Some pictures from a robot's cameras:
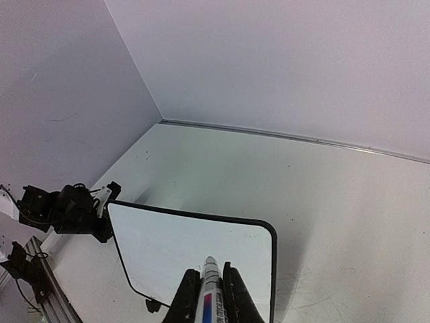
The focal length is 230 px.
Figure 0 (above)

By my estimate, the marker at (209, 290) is 3 inches from the camera.
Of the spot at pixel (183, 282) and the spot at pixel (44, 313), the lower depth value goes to the spot at pixel (183, 282).
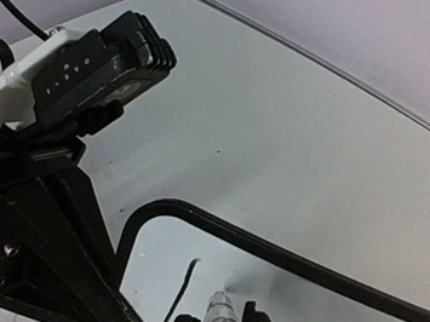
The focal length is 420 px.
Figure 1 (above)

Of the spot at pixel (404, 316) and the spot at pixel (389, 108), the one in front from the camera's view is the spot at pixel (404, 316).
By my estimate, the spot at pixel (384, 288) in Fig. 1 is 14 inches from the camera.
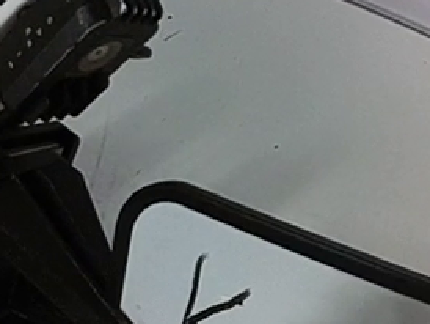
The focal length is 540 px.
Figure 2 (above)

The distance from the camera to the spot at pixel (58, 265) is 7 inches.
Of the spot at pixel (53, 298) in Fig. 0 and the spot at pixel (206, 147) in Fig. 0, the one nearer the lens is the spot at pixel (53, 298) in Fig. 0.
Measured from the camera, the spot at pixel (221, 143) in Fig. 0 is 29 inches away.
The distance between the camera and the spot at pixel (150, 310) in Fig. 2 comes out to 6 inches.
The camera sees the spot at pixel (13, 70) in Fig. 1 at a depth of 6 inches.
